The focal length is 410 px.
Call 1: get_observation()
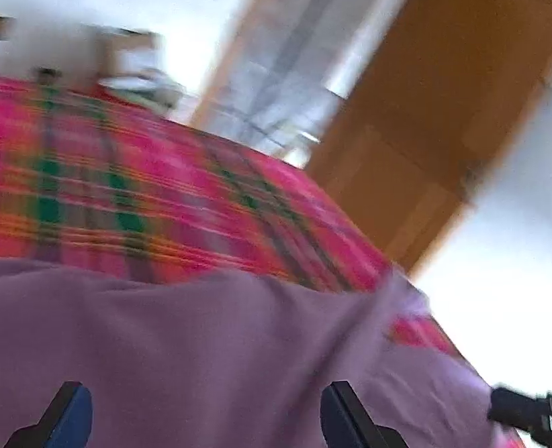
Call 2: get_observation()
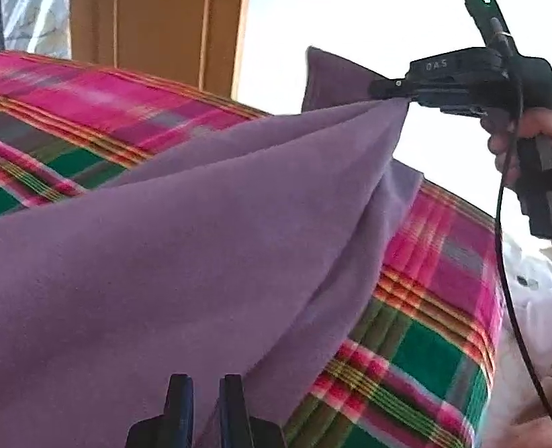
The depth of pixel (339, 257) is 0.2 meters.
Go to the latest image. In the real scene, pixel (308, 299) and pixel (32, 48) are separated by 2.1 meters, point to point.
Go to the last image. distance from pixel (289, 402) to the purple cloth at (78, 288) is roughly 0.1 meters
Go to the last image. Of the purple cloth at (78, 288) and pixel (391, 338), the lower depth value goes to the purple cloth at (78, 288).
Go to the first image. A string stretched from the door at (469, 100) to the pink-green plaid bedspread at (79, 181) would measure 1.6 meters.
